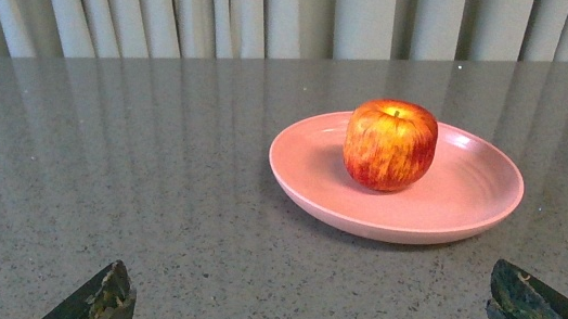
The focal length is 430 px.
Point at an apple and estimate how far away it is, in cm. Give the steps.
Location: (390, 144)
Edges: (381, 191), (398, 100)
Apparent span = √((398 - 381)² + (191 - 100)²) = 93 px
Real span ≈ 7.2 cm
Distance from the camera = focal length · real span / apparent span = 430 · 7.2 / 93 = 33.3 cm
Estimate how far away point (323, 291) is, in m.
0.254
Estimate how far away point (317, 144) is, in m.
0.404
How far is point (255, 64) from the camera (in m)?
0.693
